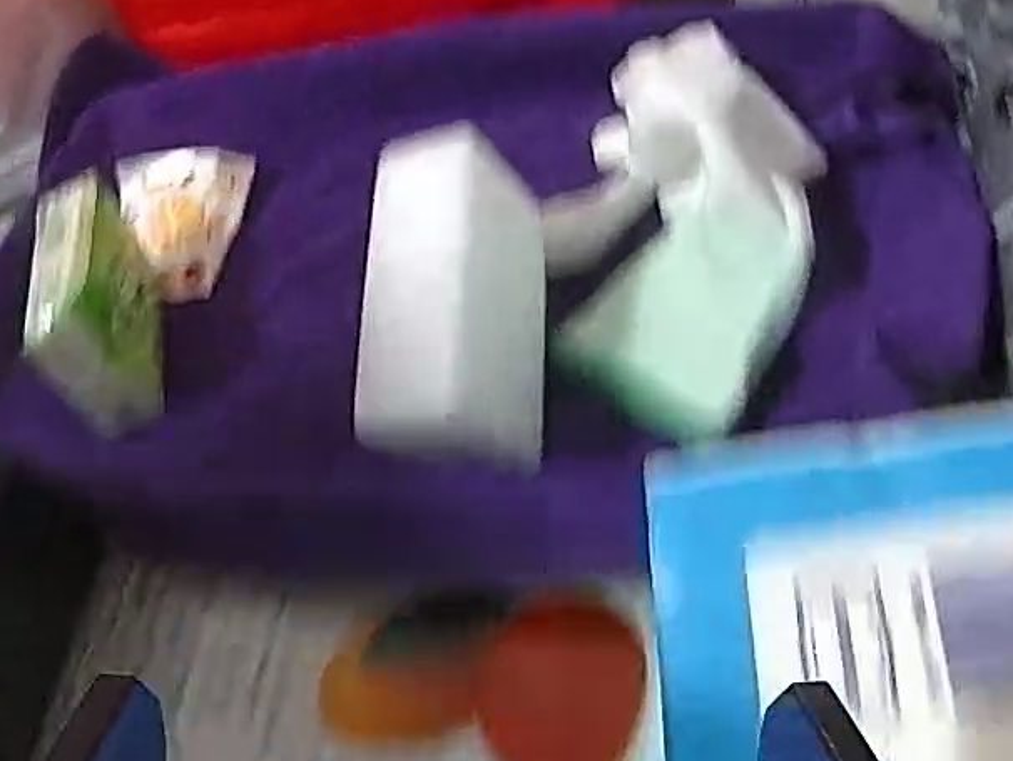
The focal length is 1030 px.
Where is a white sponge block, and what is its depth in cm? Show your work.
Pixel: (442, 310)
Endpoints: (364, 285), (546, 297)
Apparent size = √((546 − 364)² + (297 − 285)²) = 182 px
Real size ≈ 4.8 cm
Depth = focal length × real size / apparent size = 1030 × 4.8 / 182 = 27.2 cm
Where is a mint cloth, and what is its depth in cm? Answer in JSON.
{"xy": [694, 310], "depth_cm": 26.2}
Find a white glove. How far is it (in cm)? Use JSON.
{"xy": [694, 111], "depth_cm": 25.8}
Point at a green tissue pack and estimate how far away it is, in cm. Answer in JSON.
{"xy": [92, 291], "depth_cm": 31.2}
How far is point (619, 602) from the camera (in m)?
0.253
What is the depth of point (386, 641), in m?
0.264
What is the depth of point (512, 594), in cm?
26.2
